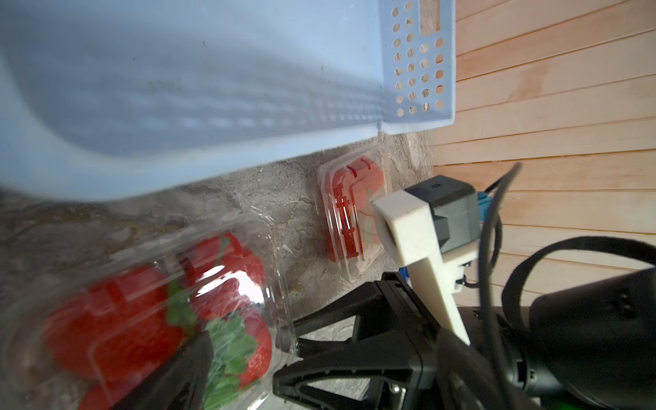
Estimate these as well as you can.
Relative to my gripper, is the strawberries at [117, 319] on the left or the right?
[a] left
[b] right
a

